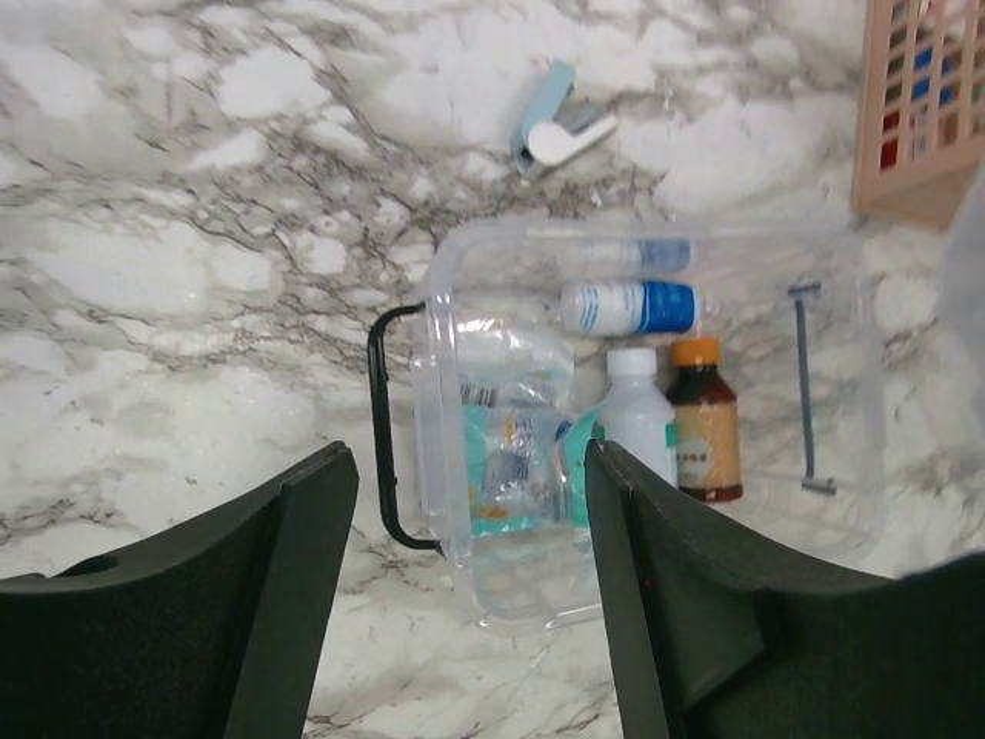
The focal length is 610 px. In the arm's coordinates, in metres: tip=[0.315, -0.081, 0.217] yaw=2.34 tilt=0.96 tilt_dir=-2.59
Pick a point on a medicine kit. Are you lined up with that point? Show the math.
Medicine kit: pixel (514, 316)
Going straight down, the gripper lands at: (397, 433)
Offset right in the image ≈ 0.080 m
Offset up in the image ≈ 0.066 m
Image right, in the arm's axes = (cos(yaw), sin(yaw)) = (cos(2.34), sin(2.34)) = (-0.696, 0.718)
Image up, in the arm's axes = (-sin(yaw), cos(yaw)) = (-0.718, -0.696)
Move = offset right × image right + offset up × image up = 0.080 × (-0.696, 0.718) + 0.066 × (-0.718, -0.696) = (-0.103, 0.012) m
Goal = tip + move = (0.315, -0.081) + (-0.103, 0.012) = (0.212, -0.069) m
Distance to move = √((-0.103)² + 0.012²) = 0.104 m
Lined up (within 0.02 m)? 0.104 ≥ 0.02, so no
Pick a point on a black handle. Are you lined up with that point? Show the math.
Black handle: pixel (374, 347)
Going straight down, the gripper lands at: (397, 433)
Offset right in the image ≈ -0.011 m
Offset up in the image ≈ 0.039 m
Image right, in the arm's axes = (cos(yaw), sin(yaw)) = (cos(2.34), sin(2.34)) = (-0.696, 0.718)
Image up, in the arm's axes = (-sin(yaw), cos(yaw)) = (-0.718, -0.696)
Move = offset right × image right + offset up × image up = -0.011 × (-0.696, 0.718) + 0.039 × (-0.718, -0.696) = (-0.020, -0.035) m
Goal = tip + move = (0.315, -0.081) + (-0.020, -0.035) = (0.295, -0.116) m
Distance to move = √((-0.020)² + (-0.035)²) = 0.040 m
Lined up (within 0.02 m)? 0.040 ≥ 0.02, so no
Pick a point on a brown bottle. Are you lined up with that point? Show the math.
Brown bottle: pixel (710, 468)
Going straight down, the gripper lands at: (397, 433)
Offset right in the image ≈ 0.190 m
Offset up in the image ≈ -0.027 m
Image right, in the arm's axes = (cos(yaw), sin(yaw)) = (cos(2.34), sin(2.34)) = (-0.696, 0.718)
Image up, in the arm's axes = (-sin(yaw), cos(yaw)) = (-0.718, -0.696)
Move = offset right × image right + offset up × image up = 0.190 × (-0.696, 0.718) + (-0.027) × (-0.718, -0.696) = (-0.113, 0.155) m
Goal = tip + move = (0.315, -0.081) + (-0.113, 0.155) = (0.202, 0.074) m
Distance to move = √((-0.113)² + 0.155²) = 0.192 m
Lined up (within 0.02 m)? 0.192 ≥ 0.02, so no
